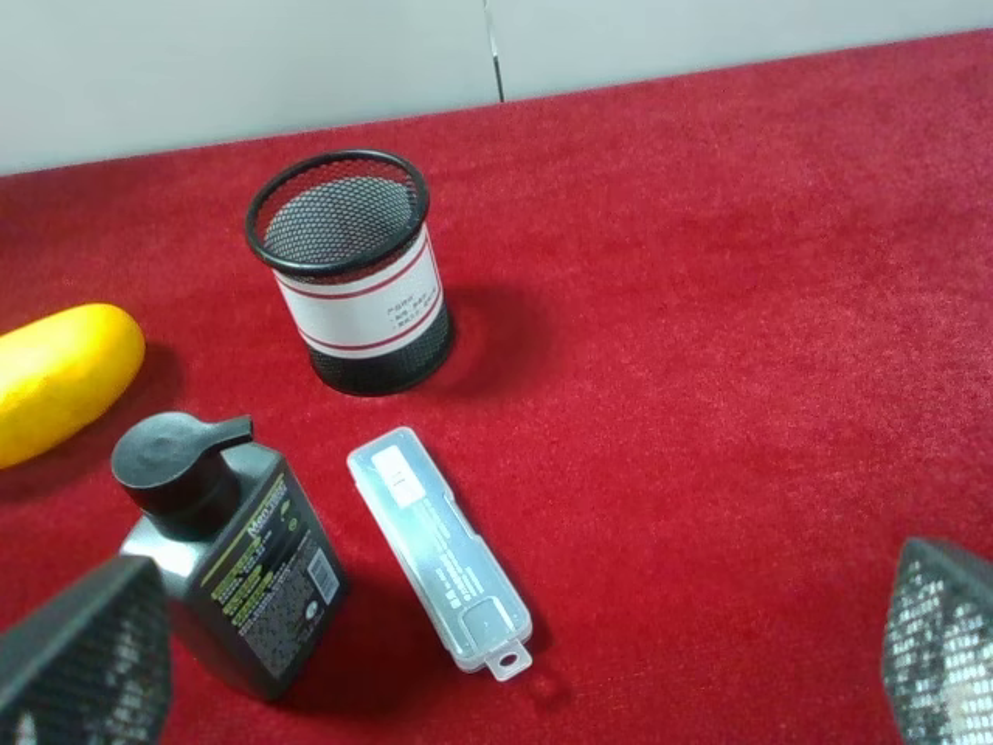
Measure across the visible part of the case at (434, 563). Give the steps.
Physical size ≈ 3.7 cm
Edges: (407, 578), (482, 537)
Apparent size = √((482 − 407)² + (578 − 537)²) = 85 px
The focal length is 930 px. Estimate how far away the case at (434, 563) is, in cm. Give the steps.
Distance from the camera = focal length × physical size / apparent size = 930 × 3.7 / 85 = 40.5 cm
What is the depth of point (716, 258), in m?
0.529
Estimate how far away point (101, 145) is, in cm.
69.7
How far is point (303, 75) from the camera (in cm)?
66.2
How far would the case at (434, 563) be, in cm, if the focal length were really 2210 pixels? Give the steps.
Distance from the camera = focal length × physical size / apparent size = 2210 × 3.7 / 85 = 96.2 cm
